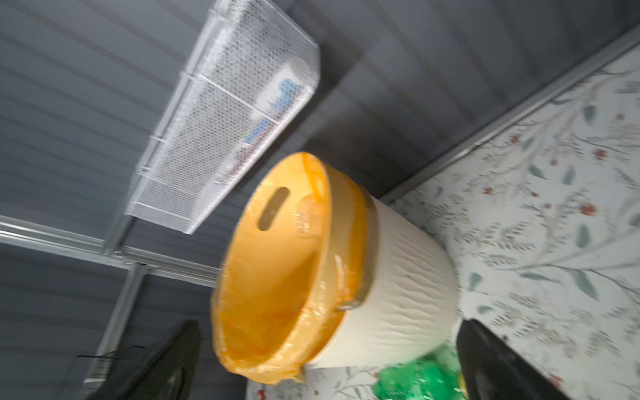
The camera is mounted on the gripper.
Range to pixel 361,357?
Answer:
33.9 centimetres
What depth does the camera see pixel 525,289 at?
Answer:
36.5 centimetres
depth from camera for pixel 437,169
Answer:
54.5 centimetres
Give the depth of pixel 71,246 relative to the camera.
Answer:
73.8 centimetres
Does pixel 192,311 sit beyond the 40 centimetres mark from the camera? True or false?
Answer:
True
From this vantage point, how far off is pixel 550,125?
Answer:
39.7 centimetres
